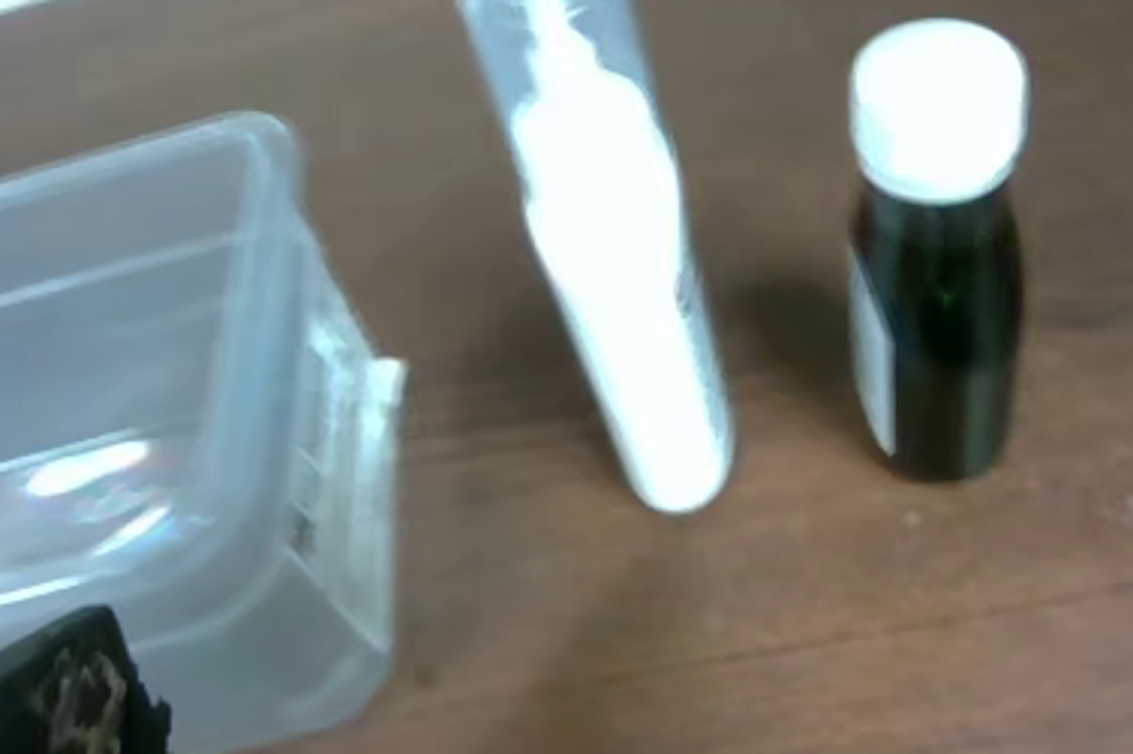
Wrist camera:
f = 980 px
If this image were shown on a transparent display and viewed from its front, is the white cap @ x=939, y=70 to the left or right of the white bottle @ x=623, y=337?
Right
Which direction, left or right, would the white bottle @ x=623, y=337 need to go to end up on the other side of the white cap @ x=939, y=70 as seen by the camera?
Right
